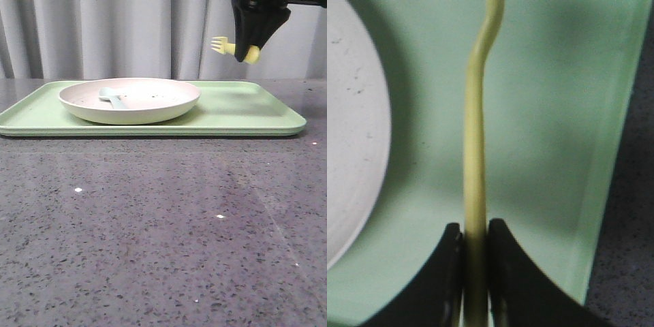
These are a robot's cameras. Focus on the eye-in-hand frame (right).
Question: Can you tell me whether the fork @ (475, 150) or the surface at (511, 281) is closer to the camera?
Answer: The surface at (511, 281).

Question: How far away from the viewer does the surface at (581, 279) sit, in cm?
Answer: Around 19.2cm.

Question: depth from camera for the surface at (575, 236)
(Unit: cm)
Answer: Around 19.8cm.

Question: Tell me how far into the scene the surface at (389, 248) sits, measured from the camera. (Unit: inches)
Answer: Around 7.8in.

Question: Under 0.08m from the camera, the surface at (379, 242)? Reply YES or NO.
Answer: NO.

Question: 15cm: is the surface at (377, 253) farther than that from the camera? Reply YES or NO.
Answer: YES.

